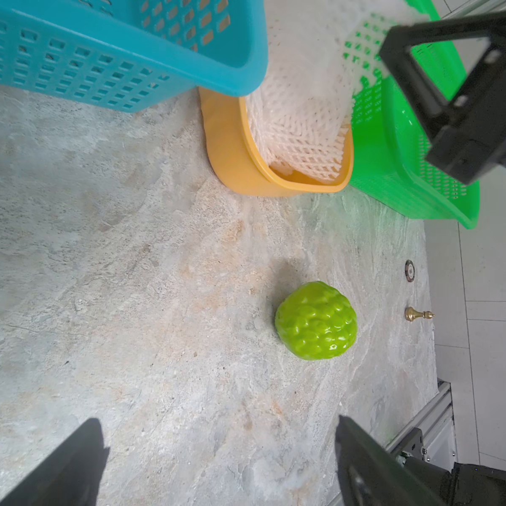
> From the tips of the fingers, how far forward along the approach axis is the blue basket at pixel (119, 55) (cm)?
8.0 centimeters
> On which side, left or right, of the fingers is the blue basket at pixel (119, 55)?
left
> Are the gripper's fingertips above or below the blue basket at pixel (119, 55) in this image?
below
